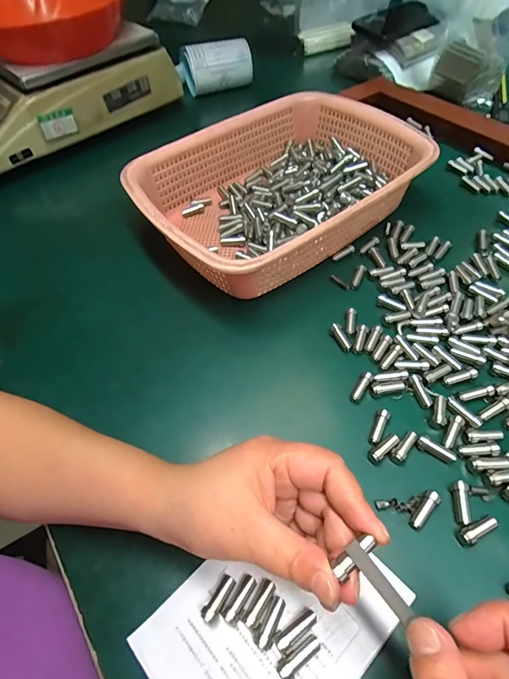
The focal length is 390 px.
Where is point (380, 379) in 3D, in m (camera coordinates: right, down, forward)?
(0.103, 0.033, 0.318)

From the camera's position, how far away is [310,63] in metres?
0.77

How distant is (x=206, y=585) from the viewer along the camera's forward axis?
244mm

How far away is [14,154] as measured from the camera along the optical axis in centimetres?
51.5

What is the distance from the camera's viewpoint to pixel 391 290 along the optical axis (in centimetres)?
37.7

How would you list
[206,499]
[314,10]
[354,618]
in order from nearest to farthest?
[206,499], [354,618], [314,10]

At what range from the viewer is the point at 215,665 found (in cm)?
22.0

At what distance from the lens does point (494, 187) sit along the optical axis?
467 mm

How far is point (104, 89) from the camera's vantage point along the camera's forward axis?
0.56m

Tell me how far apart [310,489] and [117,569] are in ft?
0.48

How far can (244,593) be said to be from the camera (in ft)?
0.77

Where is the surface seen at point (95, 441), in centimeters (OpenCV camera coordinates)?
(-10.3, 6.6, 25.0)

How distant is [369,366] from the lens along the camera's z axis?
1.091 feet

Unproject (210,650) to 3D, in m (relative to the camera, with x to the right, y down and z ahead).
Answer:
(-0.025, 0.181, 0.224)

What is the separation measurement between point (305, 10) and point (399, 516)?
835mm

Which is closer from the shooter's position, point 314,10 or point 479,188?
point 479,188

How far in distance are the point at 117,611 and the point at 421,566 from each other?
0.635 feet

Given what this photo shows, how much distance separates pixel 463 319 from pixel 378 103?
1.331 ft

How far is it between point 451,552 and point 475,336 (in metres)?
0.18

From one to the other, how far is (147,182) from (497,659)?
1.496 feet

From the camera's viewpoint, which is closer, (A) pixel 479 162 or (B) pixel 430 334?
(B) pixel 430 334

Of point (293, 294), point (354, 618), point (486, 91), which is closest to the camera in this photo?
point (354, 618)

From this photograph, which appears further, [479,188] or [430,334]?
[479,188]
